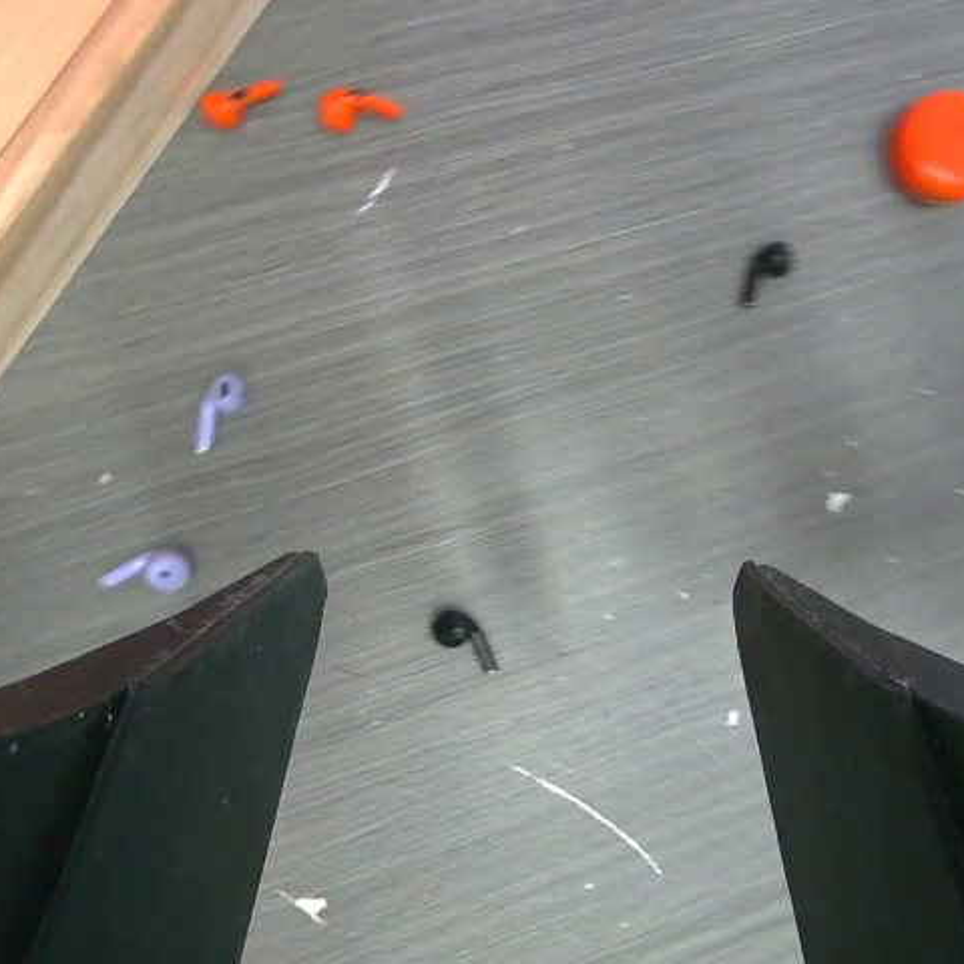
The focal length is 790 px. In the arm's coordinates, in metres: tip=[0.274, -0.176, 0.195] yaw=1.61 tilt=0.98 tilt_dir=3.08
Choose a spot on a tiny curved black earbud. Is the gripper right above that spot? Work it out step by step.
Tiny curved black earbud: pixel (452, 627)
Going straight down, the gripper lands at: (463, 565)
Gap right in the image ≈ -0.005 m
Gap up in the image ≈ -0.025 m
Image right, in the arm's axes = (cos(yaw), sin(yaw)) = (cos(1.61), sin(1.61)) = (-0.039, 0.999)
Image up, in the arm's axes = (-sin(yaw), cos(yaw)) = (-0.999, -0.039)
Move = gap right * image right + gap up * image up = -0.005 * (-0.039, 0.999) + (-0.025) * (-0.999, -0.039) = (0.025, -0.004) m
New position = tip + move = (0.274, -0.176) + (0.025, -0.004) = (0.299, -0.180) m
Distance to move = sqrt(0.025^2 + (-0.004)^2) = 0.025 m
Lined up (within 0.02 m)? 0.025 >= 0.02, so no
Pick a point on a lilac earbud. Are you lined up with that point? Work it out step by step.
Lilac earbud: pixel (225, 396)
Going straight down, the gripper lands at: (463, 565)
Gap right in the image ≈ -0.097 m
Gap up in the image ≈ 0.065 m
Image right, in the arm's axes = (cos(yaw), sin(yaw)) = (cos(1.61), sin(1.61)) = (-0.039, 0.999)
Image up, in the arm's axes = (-sin(yaw), cos(yaw)) = (-0.999, -0.039)
Move = gap right * image right + gap up * image up = -0.097 * (-0.039, 0.999) + 0.065 * (-0.999, -0.039) = (-0.061, -0.099) m
New position = tip + move = (0.274, -0.176) + (-0.061, -0.099) = (0.213, -0.275) m
Distance to move = sqrt((-0.061)^2 + (-0.099)^2) = 0.116 m
Lined up (within 0.02 m)? 0.116 >= 0.02, so no
